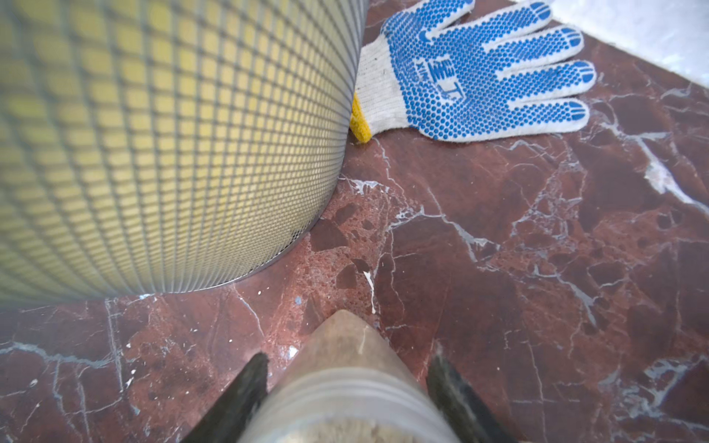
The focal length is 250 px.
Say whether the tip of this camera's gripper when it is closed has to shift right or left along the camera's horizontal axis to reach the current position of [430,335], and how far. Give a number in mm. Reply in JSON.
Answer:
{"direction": "right", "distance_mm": 57}

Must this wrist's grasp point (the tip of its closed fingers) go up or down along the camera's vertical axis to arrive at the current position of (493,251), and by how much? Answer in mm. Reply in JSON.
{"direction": "up", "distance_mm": 31}

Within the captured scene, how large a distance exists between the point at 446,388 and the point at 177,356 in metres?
0.167

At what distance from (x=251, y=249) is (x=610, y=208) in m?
0.262

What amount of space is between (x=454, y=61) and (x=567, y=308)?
19.8 cm

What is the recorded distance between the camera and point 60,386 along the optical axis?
15.7 centimetres

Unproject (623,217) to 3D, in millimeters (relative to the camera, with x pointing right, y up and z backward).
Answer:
(212, 4, -190)

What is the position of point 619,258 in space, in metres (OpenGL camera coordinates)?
(0.201, -0.025, -0.183)

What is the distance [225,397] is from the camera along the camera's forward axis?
0.071 meters

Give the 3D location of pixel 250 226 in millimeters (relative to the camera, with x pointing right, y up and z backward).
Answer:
(-43, -2, -111)

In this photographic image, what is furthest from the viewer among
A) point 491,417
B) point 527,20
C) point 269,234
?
point 527,20

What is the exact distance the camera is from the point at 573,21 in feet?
0.801

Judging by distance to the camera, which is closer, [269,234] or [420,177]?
[269,234]

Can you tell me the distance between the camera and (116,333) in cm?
16.4

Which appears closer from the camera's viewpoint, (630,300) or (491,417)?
(491,417)

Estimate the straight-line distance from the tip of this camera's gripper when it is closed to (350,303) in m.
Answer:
0.076

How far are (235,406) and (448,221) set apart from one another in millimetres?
166

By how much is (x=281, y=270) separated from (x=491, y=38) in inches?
10.02

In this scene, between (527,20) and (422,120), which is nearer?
(422,120)

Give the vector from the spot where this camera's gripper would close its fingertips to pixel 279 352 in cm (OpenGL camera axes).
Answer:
(-4.4, -2.9, -6.8)

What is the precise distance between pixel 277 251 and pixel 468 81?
20.1 cm

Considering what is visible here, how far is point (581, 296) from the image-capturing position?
6.94 inches

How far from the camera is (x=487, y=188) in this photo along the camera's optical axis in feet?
0.632

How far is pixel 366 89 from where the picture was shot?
0.194 metres

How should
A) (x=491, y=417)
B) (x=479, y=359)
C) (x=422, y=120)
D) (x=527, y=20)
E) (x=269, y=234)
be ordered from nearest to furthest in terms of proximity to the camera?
(x=491, y=417) < (x=269, y=234) < (x=479, y=359) < (x=422, y=120) < (x=527, y=20)

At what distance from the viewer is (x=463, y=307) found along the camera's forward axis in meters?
0.173

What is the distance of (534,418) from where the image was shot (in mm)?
159
